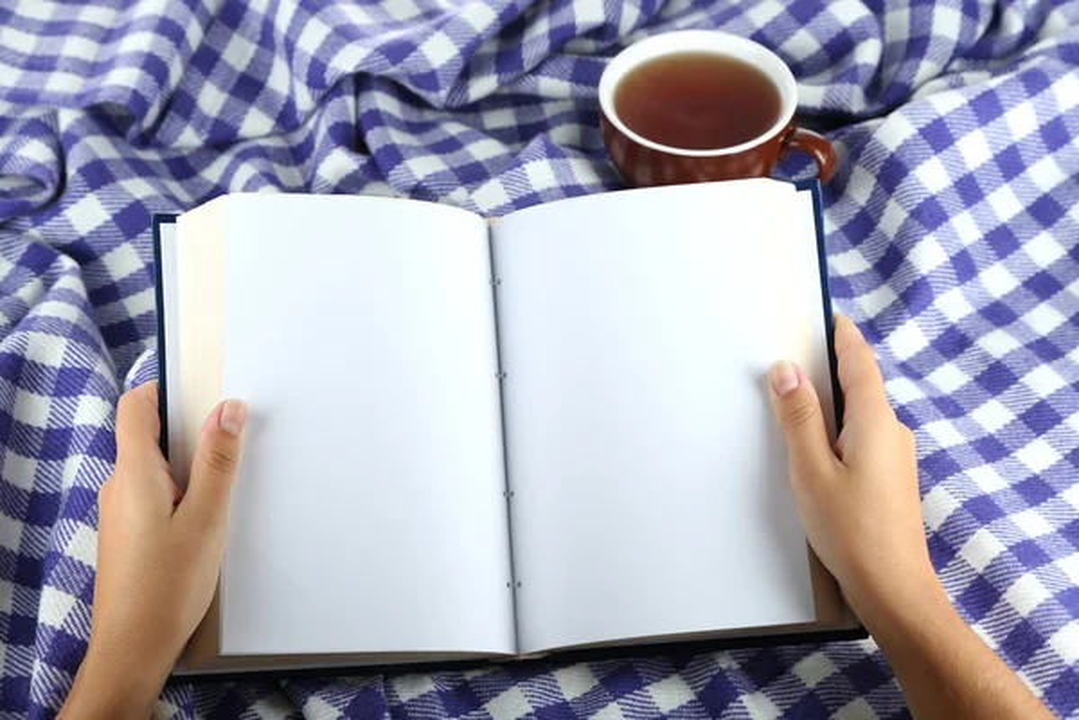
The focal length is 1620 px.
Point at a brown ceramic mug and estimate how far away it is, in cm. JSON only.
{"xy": [705, 161], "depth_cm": 80.5}
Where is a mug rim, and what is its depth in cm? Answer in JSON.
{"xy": [700, 45], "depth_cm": 85.7}
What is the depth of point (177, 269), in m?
0.724
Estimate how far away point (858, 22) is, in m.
0.907
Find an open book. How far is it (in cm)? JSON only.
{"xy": [500, 423], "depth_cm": 73.3}
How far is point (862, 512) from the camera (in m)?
0.701
